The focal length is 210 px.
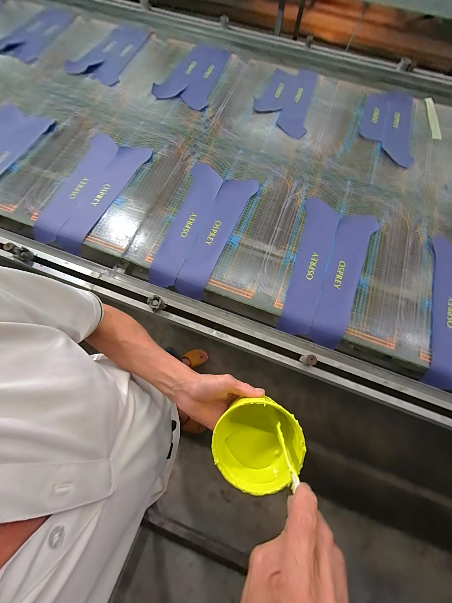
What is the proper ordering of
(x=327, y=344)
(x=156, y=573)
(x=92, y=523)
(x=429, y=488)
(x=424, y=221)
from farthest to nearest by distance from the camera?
(x=429, y=488) > (x=156, y=573) > (x=424, y=221) > (x=327, y=344) > (x=92, y=523)

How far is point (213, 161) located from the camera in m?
0.699

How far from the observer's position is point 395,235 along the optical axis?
621 millimetres

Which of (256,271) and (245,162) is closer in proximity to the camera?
(256,271)

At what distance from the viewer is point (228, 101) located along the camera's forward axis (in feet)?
2.452

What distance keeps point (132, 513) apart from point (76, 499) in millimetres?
138

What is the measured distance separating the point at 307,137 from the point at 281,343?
0.708m

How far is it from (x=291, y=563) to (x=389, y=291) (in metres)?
0.617

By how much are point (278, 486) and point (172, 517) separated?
1038 mm

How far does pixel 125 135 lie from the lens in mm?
755

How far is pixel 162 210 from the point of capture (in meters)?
0.645

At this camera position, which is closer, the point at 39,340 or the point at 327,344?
the point at 39,340

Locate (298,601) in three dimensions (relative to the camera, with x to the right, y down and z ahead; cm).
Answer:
(4.8, 20.0, 14.1)

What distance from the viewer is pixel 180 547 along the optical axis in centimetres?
92.0

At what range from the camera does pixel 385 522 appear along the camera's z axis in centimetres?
96.2

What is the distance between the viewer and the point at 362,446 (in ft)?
3.445

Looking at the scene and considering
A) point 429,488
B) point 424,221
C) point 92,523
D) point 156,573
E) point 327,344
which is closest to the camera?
point 92,523

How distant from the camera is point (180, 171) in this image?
68.5 cm

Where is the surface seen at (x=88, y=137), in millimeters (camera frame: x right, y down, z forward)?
(-484, -578, 745)

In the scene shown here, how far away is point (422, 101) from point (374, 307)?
0.828m

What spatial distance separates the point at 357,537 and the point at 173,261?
142.1 centimetres

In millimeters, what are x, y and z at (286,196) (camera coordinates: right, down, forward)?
(188, -325, 659)

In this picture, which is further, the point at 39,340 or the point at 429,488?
the point at 429,488
